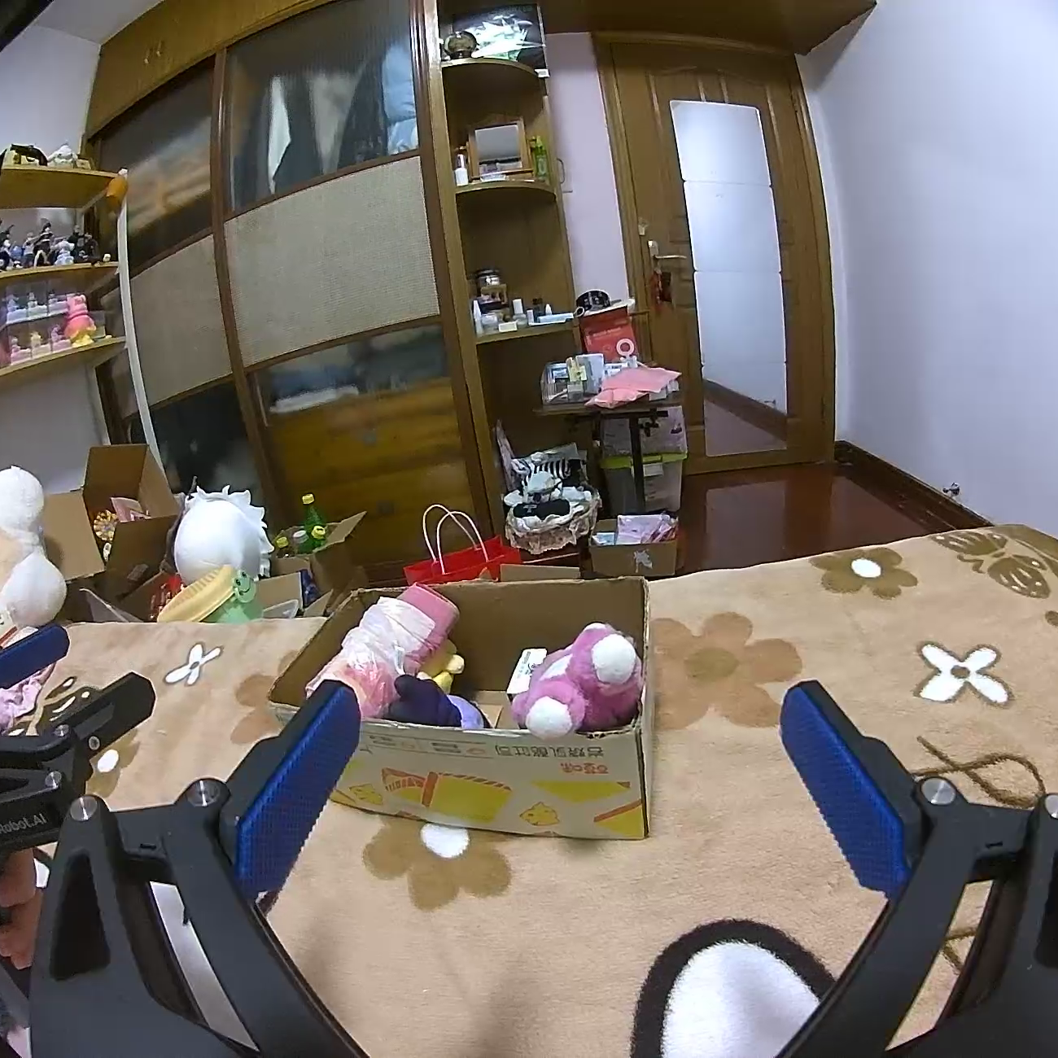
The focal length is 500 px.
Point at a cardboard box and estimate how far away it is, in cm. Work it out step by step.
Location: (611, 560)
Opposite edges: (589, 548), (677, 548)
Apparent span = 677 - 589 = 88 px
Real span ≈ 23.7 cm
Distance from the camera = focal length * real span / apparent span = 500 * 23.7 / 88 = 134.7 cm
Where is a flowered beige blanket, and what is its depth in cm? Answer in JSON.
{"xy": [968, 684], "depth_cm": 30.3}
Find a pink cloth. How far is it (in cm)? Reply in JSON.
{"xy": [624, 387], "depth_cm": 121.1}
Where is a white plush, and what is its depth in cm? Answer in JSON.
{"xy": [222, 531], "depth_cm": 85.8}
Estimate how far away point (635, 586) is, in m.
0.348
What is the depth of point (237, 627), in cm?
55.1
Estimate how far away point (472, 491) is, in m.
1.492
